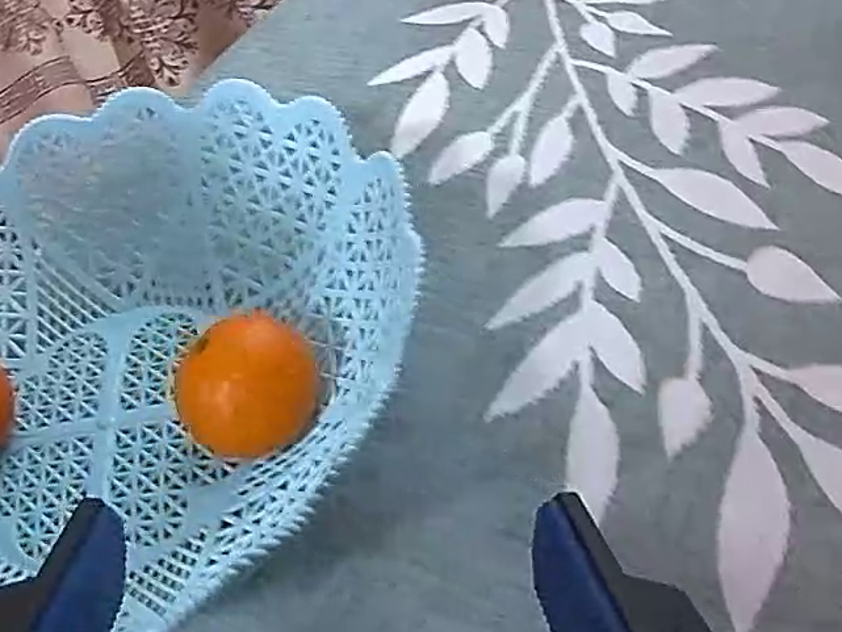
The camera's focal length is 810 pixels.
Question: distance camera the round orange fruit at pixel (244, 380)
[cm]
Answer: About 20.3 centimeters.

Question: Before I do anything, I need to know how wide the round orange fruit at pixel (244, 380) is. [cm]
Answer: About 3.7 centimeters.

